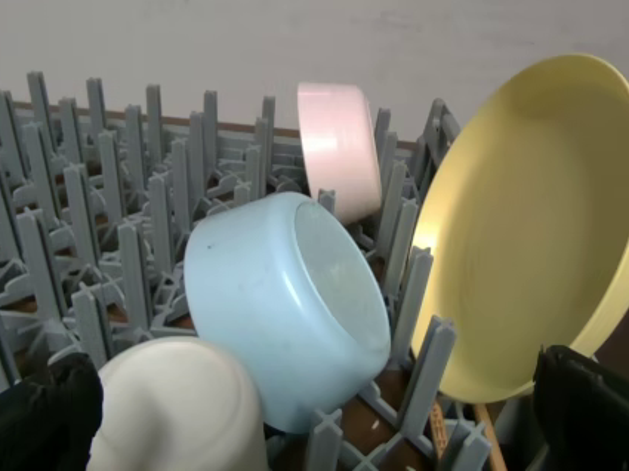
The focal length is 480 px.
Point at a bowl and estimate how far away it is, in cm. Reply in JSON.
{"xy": [540, 218], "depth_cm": 25.4}
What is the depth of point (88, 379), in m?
0.091
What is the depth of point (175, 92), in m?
0.594
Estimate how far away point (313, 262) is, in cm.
21.0
